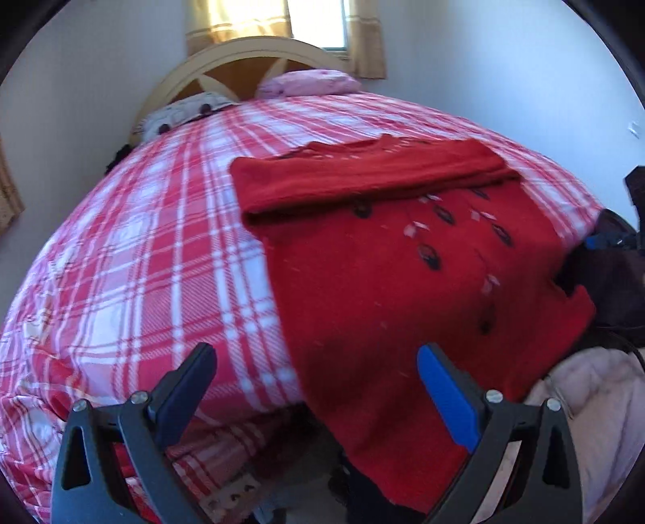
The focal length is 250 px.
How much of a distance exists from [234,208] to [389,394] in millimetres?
235

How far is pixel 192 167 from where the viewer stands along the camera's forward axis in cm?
40.1

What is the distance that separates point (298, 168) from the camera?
25.6 cm

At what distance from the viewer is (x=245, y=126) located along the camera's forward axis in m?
0.624

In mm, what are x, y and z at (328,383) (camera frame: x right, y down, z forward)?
(8, 63, 133)

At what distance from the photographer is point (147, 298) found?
6.79 inches

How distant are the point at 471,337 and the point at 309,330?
113 millimetres

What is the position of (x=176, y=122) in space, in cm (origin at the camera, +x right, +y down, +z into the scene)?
(-75.9, -83.1, 100.3)

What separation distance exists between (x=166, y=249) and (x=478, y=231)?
0.300m

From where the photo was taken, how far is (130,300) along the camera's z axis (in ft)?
0.566

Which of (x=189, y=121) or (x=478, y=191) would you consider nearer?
(x=478, y=191)

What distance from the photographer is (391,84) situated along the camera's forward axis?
1.585 meters

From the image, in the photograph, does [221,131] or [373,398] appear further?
[221,131]

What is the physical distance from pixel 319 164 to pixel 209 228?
0.467ft

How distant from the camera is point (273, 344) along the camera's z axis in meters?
0.143

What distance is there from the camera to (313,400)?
0.133 m

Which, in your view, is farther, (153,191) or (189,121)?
(189,121)

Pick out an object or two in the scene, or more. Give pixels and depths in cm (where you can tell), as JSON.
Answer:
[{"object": "red-and-white plaid bed", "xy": [141, 258], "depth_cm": 21.3}, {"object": "cream headboard", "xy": [242, 57]}, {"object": "red knit sweater", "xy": [363, 274], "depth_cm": 16.6}]
